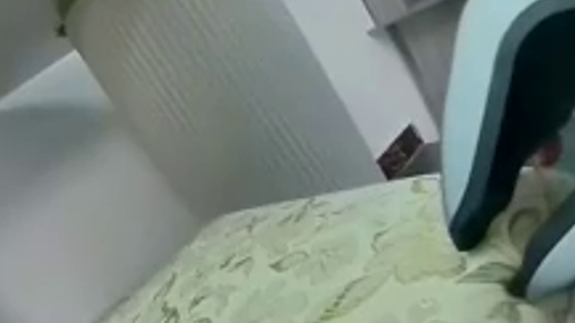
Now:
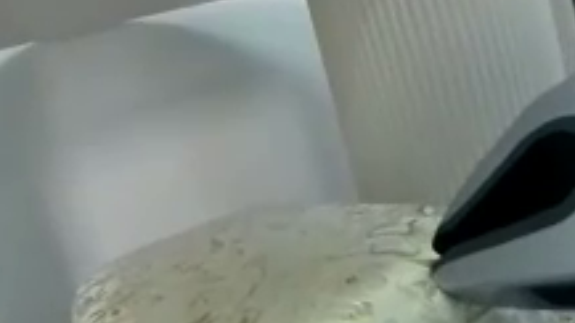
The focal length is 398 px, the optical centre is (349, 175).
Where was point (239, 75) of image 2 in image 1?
[79, 128]
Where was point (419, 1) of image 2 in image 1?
[163, 57]
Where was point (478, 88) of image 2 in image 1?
[232, 109]
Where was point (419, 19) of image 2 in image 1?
[168, 72]
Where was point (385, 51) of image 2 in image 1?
[154, 102]
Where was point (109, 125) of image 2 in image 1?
out of view
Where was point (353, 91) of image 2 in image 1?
[148, 135]
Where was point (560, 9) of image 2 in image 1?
out of view
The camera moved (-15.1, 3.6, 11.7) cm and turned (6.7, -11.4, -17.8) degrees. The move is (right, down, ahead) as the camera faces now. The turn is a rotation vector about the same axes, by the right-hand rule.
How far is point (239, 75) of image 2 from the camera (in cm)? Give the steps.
In image 1: (79, 128)
Lens distortion: too large to triangulate
Depth ≈ 69.6 cm
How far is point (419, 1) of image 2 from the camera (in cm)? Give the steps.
In image 1: (163, 57)
Lens distortion: too large to triangulate
Depth ≈ 36.3 cm
